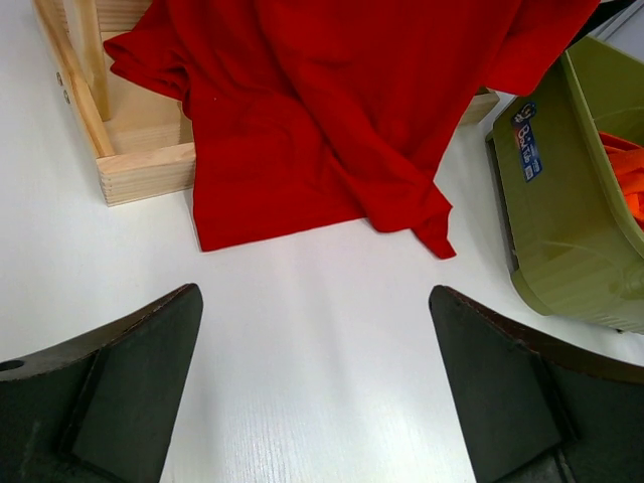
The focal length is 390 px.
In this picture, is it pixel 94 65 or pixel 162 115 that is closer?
pixel 94 65

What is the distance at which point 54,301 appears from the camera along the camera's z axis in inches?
12.28

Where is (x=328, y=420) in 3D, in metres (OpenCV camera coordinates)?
(0.004, 0.155, 0.347)

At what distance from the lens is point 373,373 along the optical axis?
0.38m

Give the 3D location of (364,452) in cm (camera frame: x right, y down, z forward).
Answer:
(3.7, 18.4, 34.6)

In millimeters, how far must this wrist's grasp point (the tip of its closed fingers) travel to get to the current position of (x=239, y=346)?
223

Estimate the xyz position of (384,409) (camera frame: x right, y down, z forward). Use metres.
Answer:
(0.058, 0.155, 0.370)

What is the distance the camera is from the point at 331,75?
0.38 metres

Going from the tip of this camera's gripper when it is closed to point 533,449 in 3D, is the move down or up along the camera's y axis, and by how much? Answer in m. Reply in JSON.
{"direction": "down", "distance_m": 0.023}

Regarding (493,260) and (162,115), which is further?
(493,260)

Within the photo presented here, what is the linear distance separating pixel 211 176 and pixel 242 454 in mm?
246

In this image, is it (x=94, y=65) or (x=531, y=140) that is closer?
(x=94, y=65)

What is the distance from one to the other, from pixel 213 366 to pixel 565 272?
38.7cm

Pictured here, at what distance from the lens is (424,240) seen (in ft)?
1.57

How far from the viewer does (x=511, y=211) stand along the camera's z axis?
525 mm

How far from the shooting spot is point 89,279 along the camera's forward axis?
1.077 feet

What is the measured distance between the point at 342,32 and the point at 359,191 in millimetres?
158

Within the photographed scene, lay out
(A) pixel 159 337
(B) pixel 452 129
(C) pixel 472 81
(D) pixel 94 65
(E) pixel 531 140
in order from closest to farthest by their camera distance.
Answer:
(A) pixel 159 337, (D) pixel 94 65, (C) pixel 472 81, (B) pixel 452 129, (E) pixel 531 140

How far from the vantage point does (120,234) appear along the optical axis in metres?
0.35

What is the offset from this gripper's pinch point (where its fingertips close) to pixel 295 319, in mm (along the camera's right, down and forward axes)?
(-25, 52, 229)

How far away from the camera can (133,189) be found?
14.10 inches

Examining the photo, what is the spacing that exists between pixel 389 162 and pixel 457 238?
15.2cm

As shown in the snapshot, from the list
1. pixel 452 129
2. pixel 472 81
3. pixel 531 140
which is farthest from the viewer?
pixel 531 140

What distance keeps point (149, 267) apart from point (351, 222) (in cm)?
22.2

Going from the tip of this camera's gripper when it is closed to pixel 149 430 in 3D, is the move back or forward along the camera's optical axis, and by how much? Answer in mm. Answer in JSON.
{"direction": "back", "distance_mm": 46}

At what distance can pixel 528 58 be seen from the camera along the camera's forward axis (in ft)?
1.22

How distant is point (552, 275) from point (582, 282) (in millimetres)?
31
